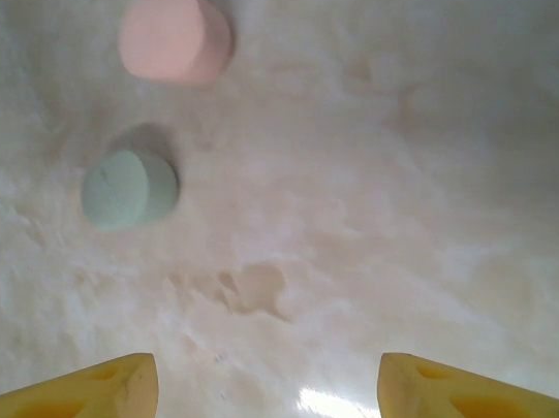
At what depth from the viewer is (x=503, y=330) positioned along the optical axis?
142 millimetres

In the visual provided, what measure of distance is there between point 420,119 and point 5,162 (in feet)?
1.075

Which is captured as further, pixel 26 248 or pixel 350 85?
pixel 26 248

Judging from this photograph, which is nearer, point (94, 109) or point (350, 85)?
point (350, 85)

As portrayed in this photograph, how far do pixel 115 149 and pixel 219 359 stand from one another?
142 millimetres

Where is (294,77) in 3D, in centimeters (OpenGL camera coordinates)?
(0.7, 5.8, -18.2)

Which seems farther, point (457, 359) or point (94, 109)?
point (94, 109)

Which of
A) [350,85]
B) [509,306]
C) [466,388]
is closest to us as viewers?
[466,388]

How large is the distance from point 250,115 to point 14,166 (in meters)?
0.235

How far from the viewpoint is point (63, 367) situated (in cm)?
29.3

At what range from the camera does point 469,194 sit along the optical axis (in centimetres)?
14.6

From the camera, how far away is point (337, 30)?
6.70 inches

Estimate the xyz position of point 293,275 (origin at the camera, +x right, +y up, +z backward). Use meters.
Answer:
(0.007, -0.030, -0.185)

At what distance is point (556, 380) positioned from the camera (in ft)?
0.439

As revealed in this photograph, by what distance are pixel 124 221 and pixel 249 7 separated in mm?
123

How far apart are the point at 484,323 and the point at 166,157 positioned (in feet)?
0.566

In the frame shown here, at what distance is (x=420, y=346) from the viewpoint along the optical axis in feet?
0.514

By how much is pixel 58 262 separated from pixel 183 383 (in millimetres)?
138

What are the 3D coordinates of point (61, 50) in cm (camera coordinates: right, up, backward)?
(-15.1, 11.0, -27.6)

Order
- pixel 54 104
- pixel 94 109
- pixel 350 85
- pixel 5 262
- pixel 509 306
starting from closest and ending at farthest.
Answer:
pixel 509 306 → pixel 350 85 → pixel 94 109 → pixel 54 104 → pixel 5 262

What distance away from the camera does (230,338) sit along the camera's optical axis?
0.206m

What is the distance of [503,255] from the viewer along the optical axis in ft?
0.463

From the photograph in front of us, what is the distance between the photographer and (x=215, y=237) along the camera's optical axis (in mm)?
209
